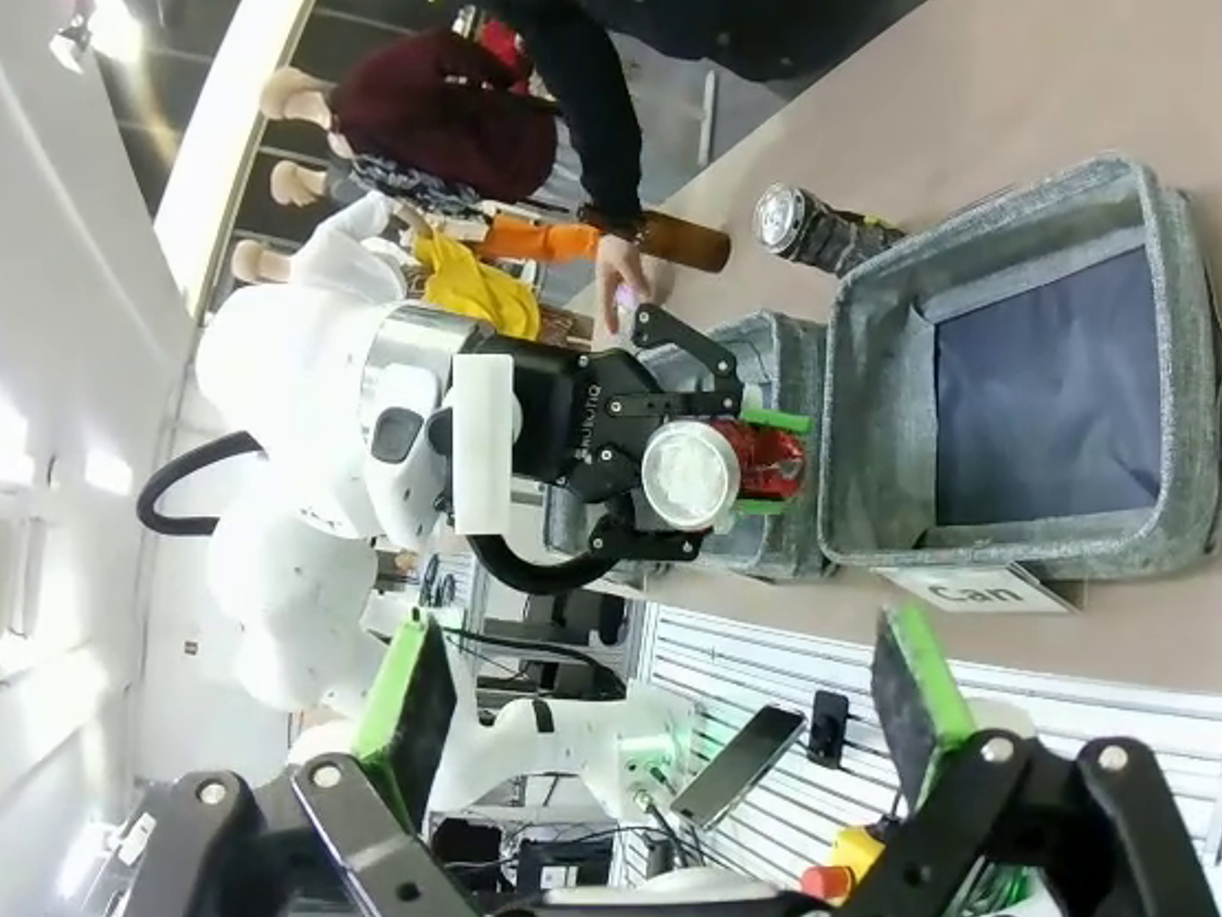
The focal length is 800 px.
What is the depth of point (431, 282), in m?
2.583
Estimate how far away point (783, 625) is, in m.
0.714
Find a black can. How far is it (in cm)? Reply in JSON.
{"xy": [798, 227], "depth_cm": 59.5}
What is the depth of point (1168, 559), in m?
0.350
